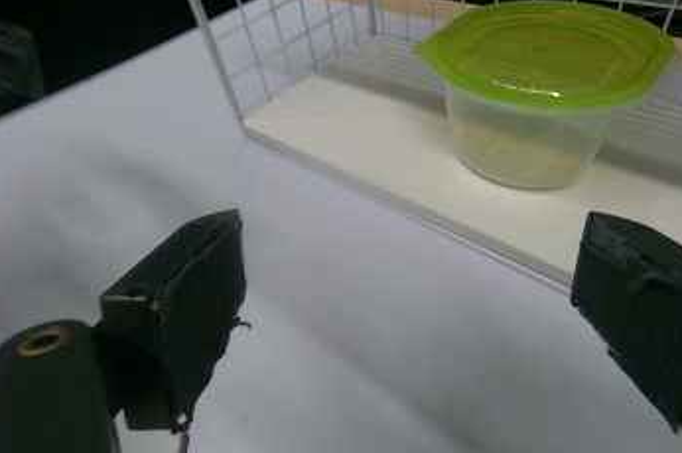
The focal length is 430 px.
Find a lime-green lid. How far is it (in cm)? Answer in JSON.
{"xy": [552, 54], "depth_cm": 20.5}
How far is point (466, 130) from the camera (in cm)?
21.5
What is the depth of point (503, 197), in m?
0.222
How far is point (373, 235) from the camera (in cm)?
23.3
